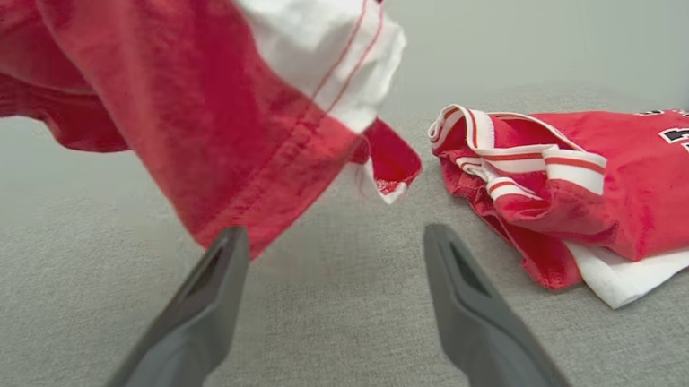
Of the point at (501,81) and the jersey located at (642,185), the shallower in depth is the jersey located at (642,185).
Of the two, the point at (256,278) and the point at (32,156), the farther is the point at (32,156).
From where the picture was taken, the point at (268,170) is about 121 millimetres away.
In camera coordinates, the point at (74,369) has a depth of 238 millimetres.
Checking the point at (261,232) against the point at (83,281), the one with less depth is the point at (261,232).
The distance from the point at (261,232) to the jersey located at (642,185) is 239 millimetres.
